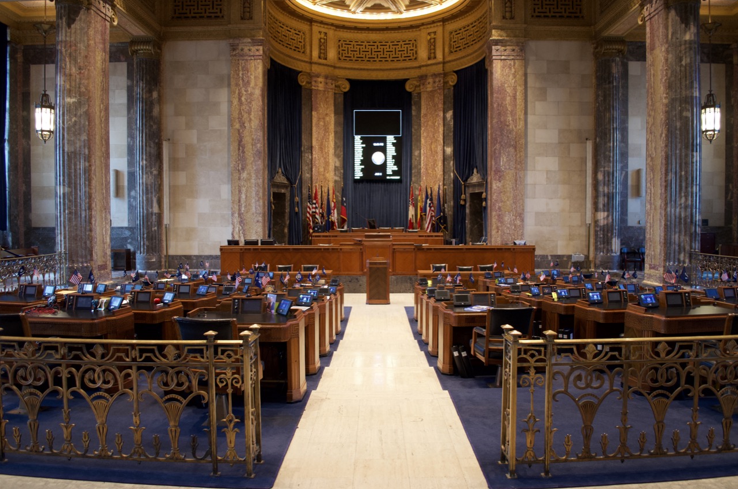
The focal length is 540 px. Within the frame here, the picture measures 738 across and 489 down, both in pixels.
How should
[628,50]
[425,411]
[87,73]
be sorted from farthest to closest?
[628,50] > [87,73] > [425,411]

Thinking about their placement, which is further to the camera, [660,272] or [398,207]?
[398,207]

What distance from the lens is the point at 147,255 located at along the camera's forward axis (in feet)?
53.4

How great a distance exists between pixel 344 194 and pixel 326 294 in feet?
44.3

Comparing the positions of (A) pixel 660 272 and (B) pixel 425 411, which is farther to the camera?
(A) pixel 660 272

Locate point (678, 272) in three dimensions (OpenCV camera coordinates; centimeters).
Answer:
(642, 58, 1115)

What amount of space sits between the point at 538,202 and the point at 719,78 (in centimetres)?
659

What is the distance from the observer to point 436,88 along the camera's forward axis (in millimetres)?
20542

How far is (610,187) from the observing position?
16.3 meters

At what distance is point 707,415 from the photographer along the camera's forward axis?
492 cm

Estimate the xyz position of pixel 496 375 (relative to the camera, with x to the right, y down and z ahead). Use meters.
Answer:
(1.47, 1.51, 6.18)

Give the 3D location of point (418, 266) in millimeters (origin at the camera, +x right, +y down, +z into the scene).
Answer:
(1321, 591, 14421)

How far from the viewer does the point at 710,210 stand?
1629 cm

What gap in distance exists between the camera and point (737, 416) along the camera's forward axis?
16.1 feet

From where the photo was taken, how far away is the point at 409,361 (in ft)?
23.2

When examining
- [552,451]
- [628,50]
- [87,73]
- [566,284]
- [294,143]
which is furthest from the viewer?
[294,143]

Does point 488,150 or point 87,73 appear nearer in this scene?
point 87,73

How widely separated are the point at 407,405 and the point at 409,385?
29.2 inches

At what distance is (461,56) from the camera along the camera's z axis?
19.4 m

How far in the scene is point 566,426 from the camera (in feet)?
15.2

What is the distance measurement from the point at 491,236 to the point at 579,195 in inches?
118

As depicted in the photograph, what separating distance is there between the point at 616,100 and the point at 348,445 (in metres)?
15.2

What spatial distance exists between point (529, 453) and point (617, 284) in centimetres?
545
